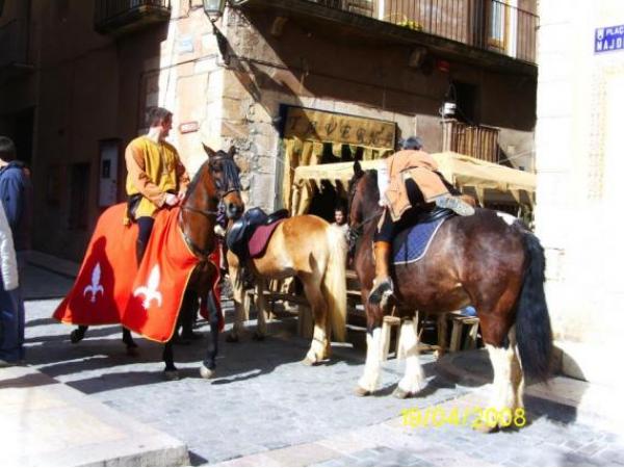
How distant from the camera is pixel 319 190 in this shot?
11.6 meters

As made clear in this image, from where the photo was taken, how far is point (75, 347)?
24.4 feet

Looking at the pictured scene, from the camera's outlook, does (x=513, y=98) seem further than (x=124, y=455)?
Yes

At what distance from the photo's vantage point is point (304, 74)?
479 inches

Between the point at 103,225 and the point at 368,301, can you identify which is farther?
the point at 103,225

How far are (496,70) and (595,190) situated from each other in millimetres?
9821

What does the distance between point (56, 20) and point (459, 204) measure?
14296 millimetres

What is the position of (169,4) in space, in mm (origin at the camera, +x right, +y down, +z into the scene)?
(-2693, -4318, 12453)

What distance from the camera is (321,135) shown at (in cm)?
1234

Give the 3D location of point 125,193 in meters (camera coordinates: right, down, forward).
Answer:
(-3.82, -0.82, 13.55)

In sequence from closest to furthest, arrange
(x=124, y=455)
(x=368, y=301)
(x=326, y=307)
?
1. (x=124, y=455)
2. (x=368, y=301)
3. (x=326, y=307)

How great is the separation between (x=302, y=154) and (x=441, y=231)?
6.92 metres

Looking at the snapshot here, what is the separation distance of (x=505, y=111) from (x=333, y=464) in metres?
13.5

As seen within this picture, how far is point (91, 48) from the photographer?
1488 cm

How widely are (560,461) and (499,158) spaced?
1198 cm

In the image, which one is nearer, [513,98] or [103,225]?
[103,225]

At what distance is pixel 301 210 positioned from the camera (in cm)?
1131

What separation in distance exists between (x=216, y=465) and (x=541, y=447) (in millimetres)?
2321

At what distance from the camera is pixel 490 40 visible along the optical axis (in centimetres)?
1593

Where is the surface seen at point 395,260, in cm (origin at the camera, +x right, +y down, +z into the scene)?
(72, 23, 568)

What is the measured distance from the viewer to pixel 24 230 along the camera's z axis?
635 centimetres

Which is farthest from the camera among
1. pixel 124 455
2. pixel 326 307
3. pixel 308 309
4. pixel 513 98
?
pixel 513 98

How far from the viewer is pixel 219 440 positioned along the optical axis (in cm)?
464
